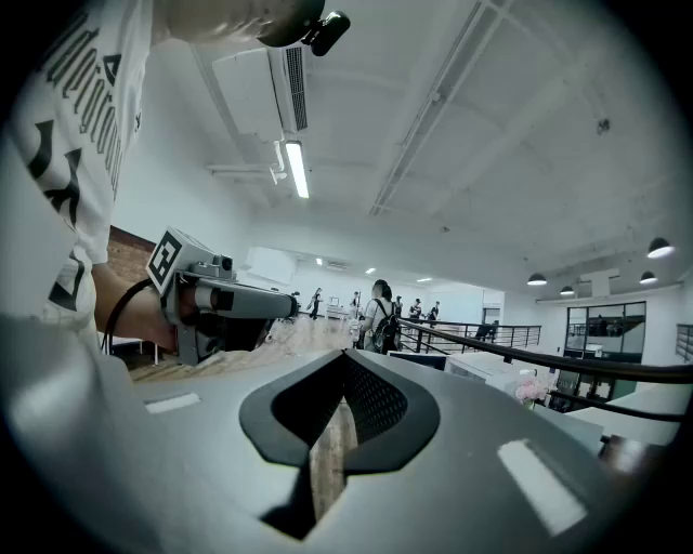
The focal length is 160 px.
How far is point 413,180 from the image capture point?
266.4 centimetres

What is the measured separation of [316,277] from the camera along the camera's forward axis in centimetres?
616.4

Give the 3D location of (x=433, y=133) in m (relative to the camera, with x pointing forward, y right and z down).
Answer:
(1.671, 1.163, -1.881)

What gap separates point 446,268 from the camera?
12.920 feet

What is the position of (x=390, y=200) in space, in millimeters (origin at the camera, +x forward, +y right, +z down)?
(3391, 936, -1575)

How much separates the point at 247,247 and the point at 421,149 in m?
4.111

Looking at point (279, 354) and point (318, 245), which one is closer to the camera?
point (279, 354)

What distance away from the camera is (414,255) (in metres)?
3.926

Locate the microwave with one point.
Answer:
(488, 372)

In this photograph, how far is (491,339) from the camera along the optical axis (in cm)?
408.5

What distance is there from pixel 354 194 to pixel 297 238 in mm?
1675

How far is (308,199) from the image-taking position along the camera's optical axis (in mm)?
3712

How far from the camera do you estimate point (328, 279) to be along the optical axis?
6158mm

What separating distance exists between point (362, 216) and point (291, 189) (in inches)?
68.94

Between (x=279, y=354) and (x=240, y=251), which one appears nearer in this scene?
(x=279, y=354)

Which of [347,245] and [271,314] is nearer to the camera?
[271,314]

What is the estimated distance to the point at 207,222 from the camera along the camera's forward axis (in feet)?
7.475

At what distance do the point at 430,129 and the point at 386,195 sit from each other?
1.730m
